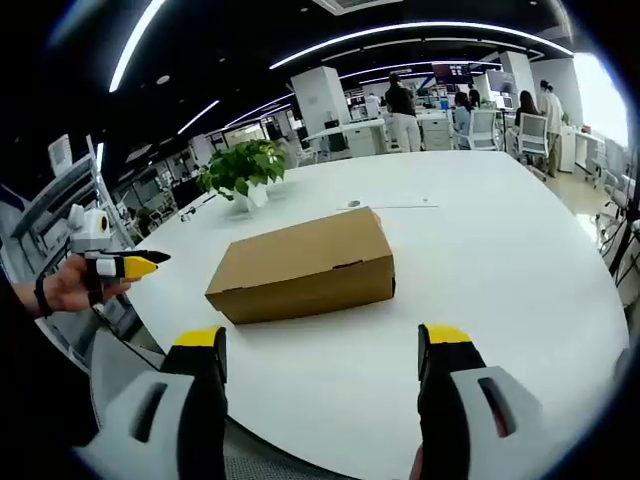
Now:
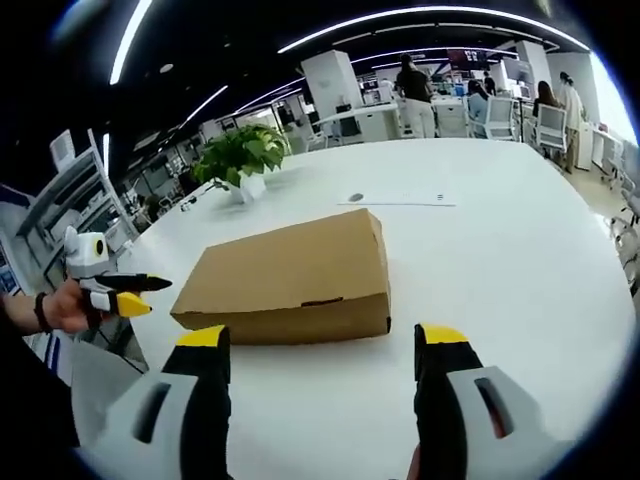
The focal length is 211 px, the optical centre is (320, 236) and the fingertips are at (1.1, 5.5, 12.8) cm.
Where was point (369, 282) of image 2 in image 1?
[377, 250]
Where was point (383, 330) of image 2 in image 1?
[388, 294]
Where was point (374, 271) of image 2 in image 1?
[380, 243]
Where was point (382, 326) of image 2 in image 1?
[388, 290]
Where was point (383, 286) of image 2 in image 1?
[389, 252]
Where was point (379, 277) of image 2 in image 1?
[386, 248]
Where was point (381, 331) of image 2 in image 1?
[386, 296]
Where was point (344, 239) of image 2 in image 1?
[356, 227]
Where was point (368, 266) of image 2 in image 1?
[375, 241]
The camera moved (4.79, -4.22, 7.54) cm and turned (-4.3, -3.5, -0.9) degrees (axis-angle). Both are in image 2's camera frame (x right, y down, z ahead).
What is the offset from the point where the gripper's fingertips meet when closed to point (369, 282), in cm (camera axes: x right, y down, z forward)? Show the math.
In image 1: (377, 250)
Lens distortion: small
Without the rotation = (377, 250) rotated by (4.3, 3.5, 0.9) degrees = (391, 235)
Parallax in y = 235 − 282 = -47 px
Pixels from centre = 235 − 236 = -1 px
Depth = (focal length × move down − pixels from centre × move ahead) ÷ parallax = (211 × (-4.22) − (-1) × 7.54) ÷ (-47) = (-890.42 − (-7.54)) ÷ (-47) = -882.88 ÷ (-47) = 18.8 cm
Right of the camera ≈ 4.5 cm
Down from the camera ≈ 4.2 cm
From the fingertips = (right, down, depth) − fingertips = (4.5, 4.2, 18.8) − (1.1, 5.5, 12.8) = (3.4, -1.3, 6.0) cm
If I closed now, would that point be between the fingertips? no
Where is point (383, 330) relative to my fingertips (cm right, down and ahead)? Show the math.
In image 1: (388, 294)
Lens distortion: too large to triangulate
Depth ≈ 22.0 cm
Right of the camera ≈ 7.3 cm
Down from the camera ≈ 10.9 cm
From the fingertips = (right, down, depth) − fingertips = (7.3, 10.9, 22.0) − (1.1, 5.5, 12.8) = (6.2, 5.4, 9.2) cm
If I closed now, would that point be between the fingertips? no
